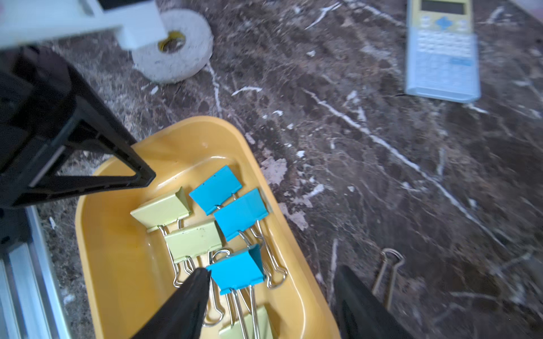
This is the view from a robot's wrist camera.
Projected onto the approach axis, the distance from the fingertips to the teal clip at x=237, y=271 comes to 57 millimeters.
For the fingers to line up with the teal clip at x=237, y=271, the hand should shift 31 millimeters left.
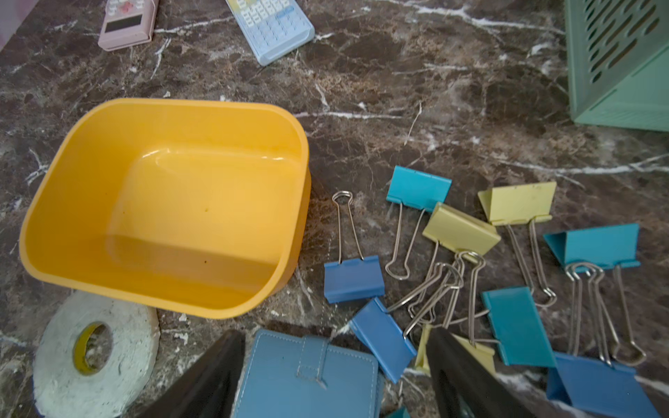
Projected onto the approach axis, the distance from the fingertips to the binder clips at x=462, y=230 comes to 105 millimeters.
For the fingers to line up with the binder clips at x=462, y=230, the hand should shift 107 millimeters right.
